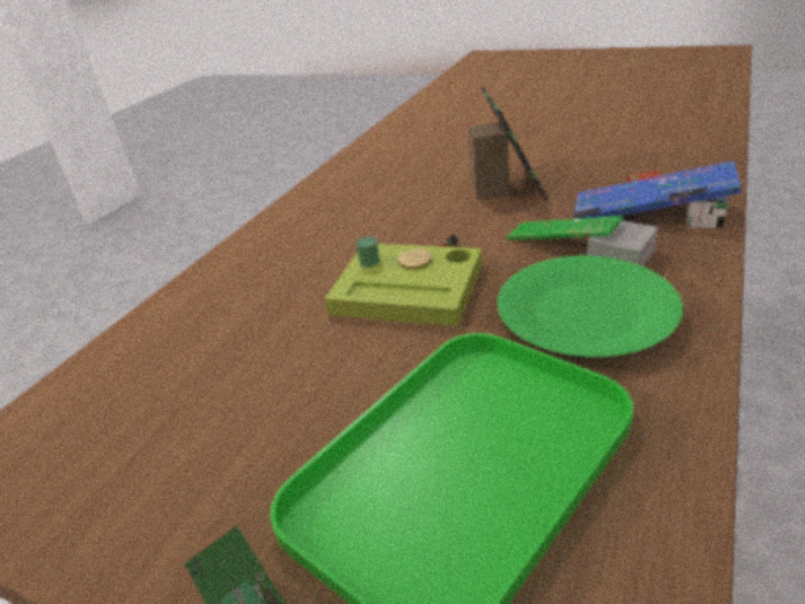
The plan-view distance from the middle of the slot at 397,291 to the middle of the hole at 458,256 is 10.8 centimetres.
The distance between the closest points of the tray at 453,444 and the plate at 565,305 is 0.7 centimetres.
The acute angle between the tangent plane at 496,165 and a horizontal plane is 90 deg.
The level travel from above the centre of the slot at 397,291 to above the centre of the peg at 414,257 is 7.3 centimetres.
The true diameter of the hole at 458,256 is 3.5 centimetres.
